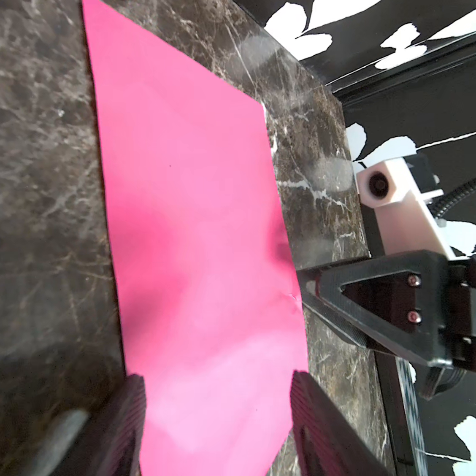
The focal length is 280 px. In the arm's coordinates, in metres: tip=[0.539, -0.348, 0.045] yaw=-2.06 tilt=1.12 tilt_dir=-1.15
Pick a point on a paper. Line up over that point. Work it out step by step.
Paper: at (208, 288)
Spot straight below the gripper: (164, 376)
Gap right in the picture ≈ 0.024 m
Gap up in the picture ≈ 0.033 m
Picture right, in the arm's axes = (cos(yaw), sin(yaw)) = (cos(-2.06), sin(-2.06)) = (-0.470, -0.883)
Picture up, in the arm's axes = (-sin(yaw), cos(yaw)) = (0.883, -0.470)
Move = gap right * picture right + gap up * picture up = 0.024 * (-0.470, -0.883) + 0.033 * (0.883, -0.470) = (0.018, -0.037) m
Target = tip + move = (0.539, -0.348) + (0.018, -0.037) = (0.557, -0.385) m
Distance to move = sqrt(0.018^2 + (-0.037)^2) = 0.041 m
Already lined up (within 0.02 m)? 0.041 >= 0.02, so no
